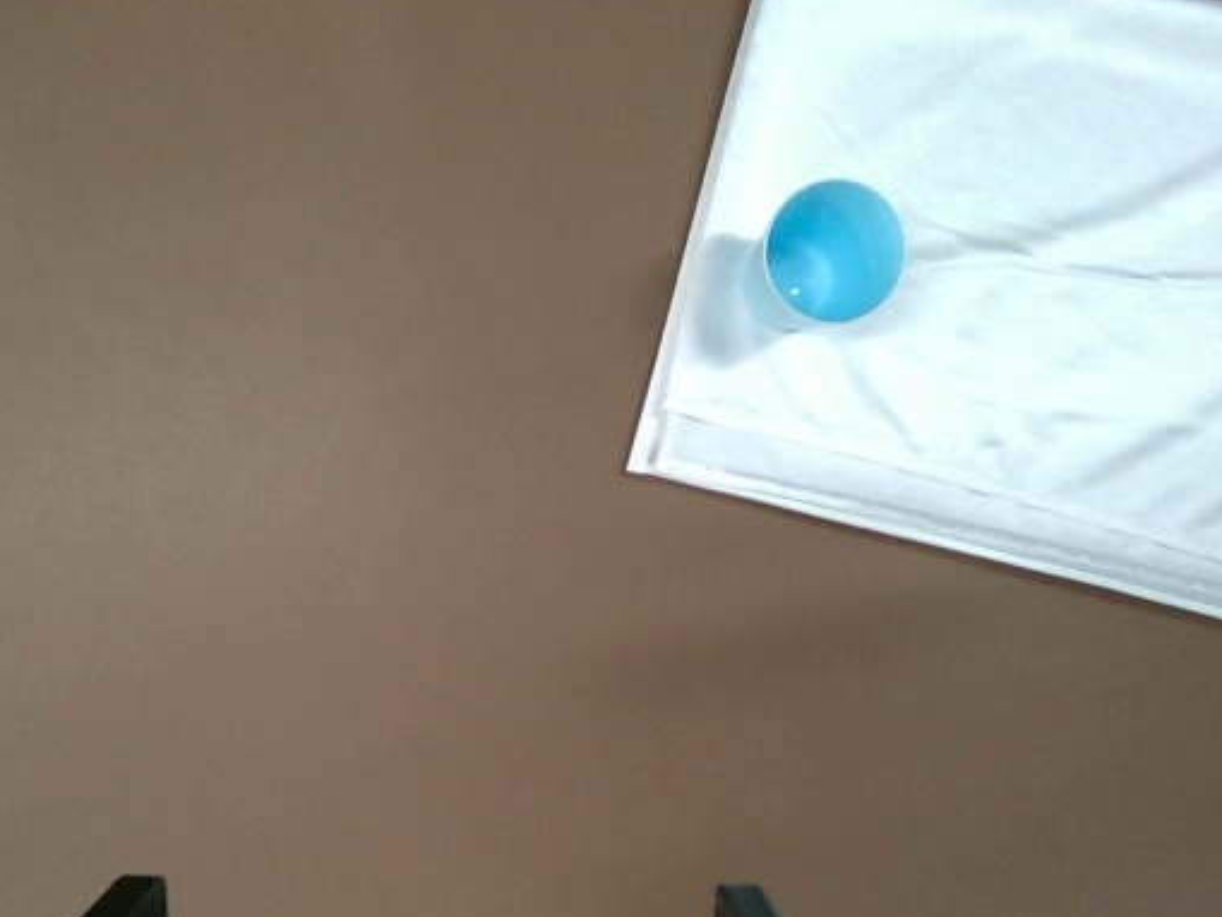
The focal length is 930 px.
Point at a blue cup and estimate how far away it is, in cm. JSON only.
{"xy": [827, 265], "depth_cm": 51.5}
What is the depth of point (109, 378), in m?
0.58
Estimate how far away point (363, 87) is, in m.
0.57
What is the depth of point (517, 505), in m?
0.59
